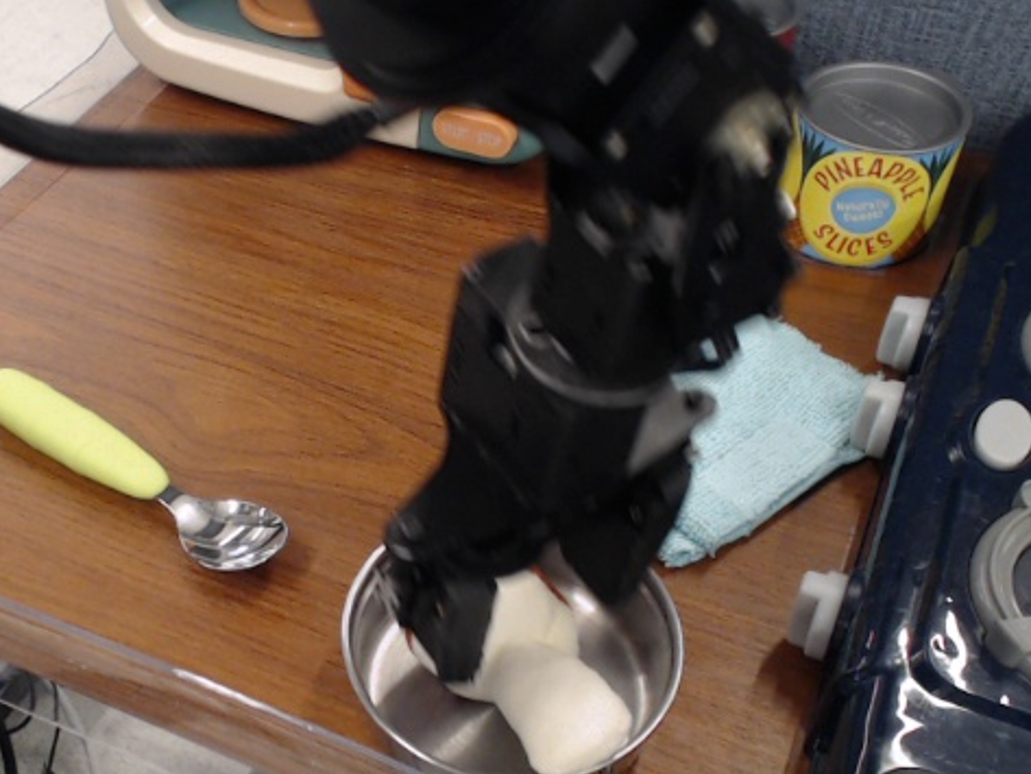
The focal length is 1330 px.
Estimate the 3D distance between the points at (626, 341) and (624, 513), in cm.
9.5
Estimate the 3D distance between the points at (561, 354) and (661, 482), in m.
0.074
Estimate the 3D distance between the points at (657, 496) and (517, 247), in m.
0.080
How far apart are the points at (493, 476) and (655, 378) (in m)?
0.053
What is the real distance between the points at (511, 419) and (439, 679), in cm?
8.0
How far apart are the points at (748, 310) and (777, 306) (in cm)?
1.1
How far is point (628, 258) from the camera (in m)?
0.264
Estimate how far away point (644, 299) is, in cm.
26.9
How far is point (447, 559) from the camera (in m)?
0.321
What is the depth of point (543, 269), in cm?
28.8
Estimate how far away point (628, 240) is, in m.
0.267
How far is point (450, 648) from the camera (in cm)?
33.7
